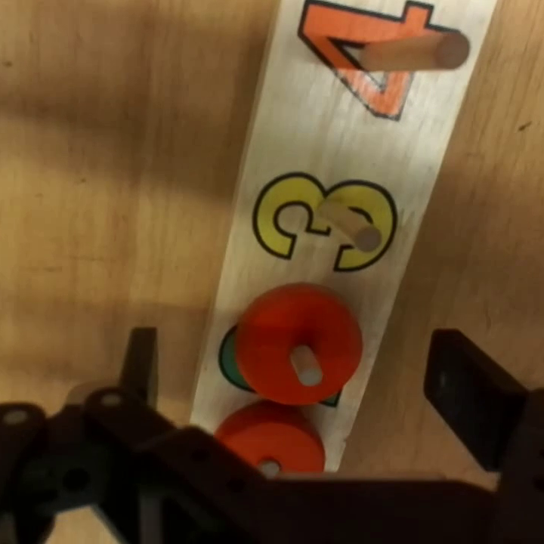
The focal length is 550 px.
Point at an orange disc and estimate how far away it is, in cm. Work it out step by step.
Pixel: (298, 316)
Edge pixels: (236, 344), (361, 344)
Size in the image = 361 - 236 = 125 px
True size: about 3.7 cm
Depth = focal length * true size / size in the image = 550 * 3.7 / 125 = 16.3 cm
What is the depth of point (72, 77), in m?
0.15
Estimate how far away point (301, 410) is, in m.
0.18
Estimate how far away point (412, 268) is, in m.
0.18
